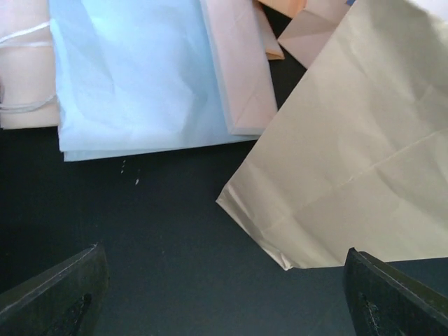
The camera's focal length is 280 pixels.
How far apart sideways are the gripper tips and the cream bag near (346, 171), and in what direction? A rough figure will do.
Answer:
About 6 cm to the right.
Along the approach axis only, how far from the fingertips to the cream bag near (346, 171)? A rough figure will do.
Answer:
It's 6 cm.
